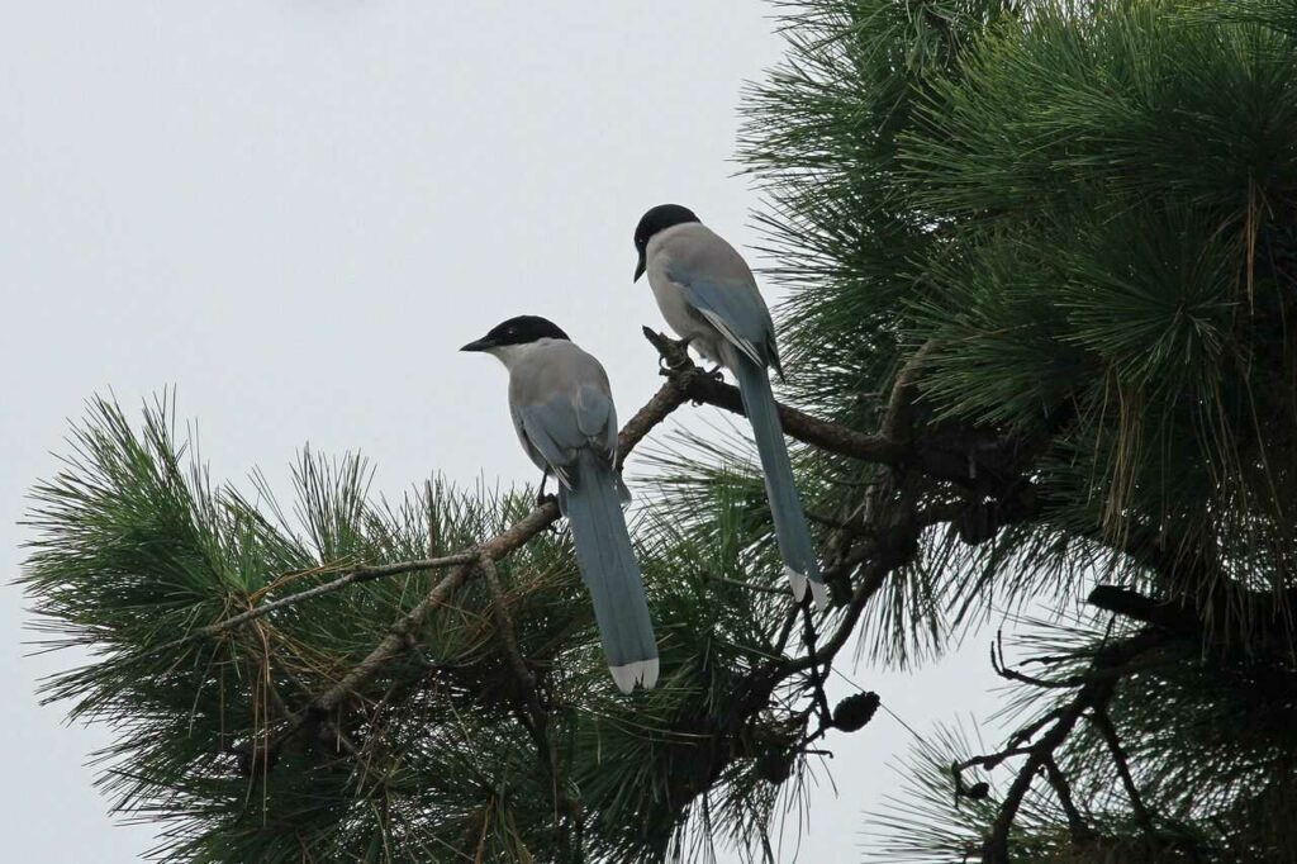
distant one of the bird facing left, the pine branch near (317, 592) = the bird facing left
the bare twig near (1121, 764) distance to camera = 2.0 m
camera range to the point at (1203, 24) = 1.7 m
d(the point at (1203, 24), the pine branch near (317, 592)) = 0.7 m
